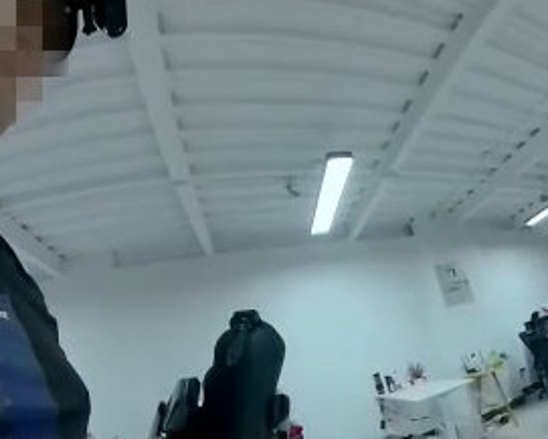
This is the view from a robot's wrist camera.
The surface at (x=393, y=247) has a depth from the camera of 3.75 m.
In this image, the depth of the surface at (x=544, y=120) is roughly 2.16 m.
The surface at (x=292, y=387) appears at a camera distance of 2.96 m.
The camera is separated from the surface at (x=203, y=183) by 2.89 m.
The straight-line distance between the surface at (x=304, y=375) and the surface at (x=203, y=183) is 2.12 m.
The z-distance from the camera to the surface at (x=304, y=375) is 3.02 m.
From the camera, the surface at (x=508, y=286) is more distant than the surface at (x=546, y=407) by 1.33 m.
